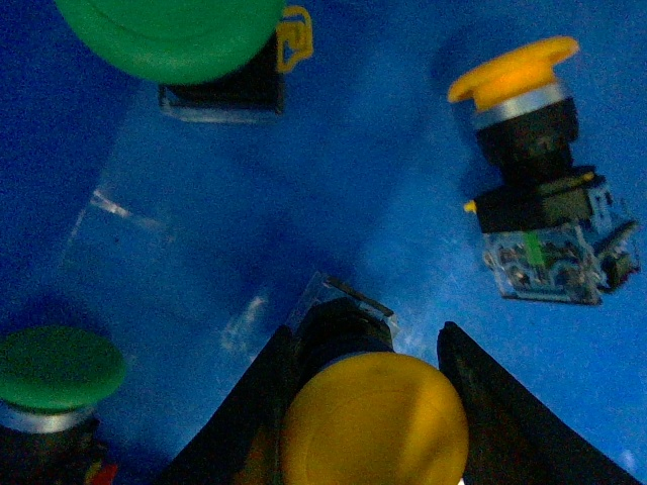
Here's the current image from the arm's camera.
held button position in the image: x=55, y=369
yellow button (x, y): x=373, y=429
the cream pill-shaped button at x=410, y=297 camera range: No cream pill-shaped button visible.
